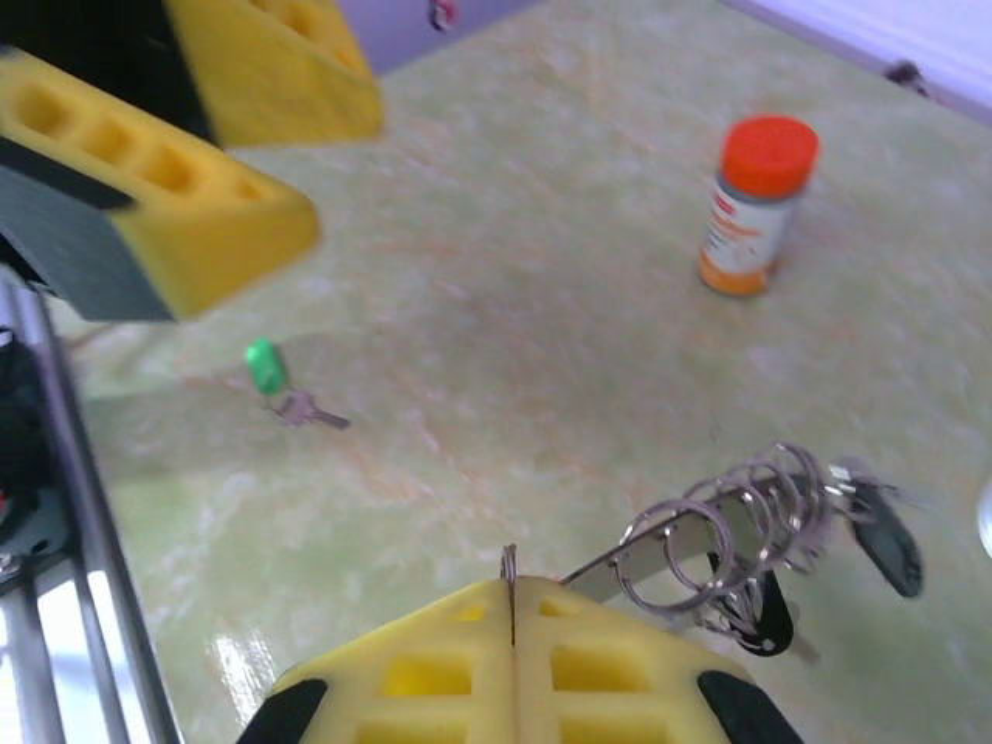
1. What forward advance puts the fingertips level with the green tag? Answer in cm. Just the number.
32.3
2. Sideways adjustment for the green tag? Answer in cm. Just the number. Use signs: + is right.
-16.9
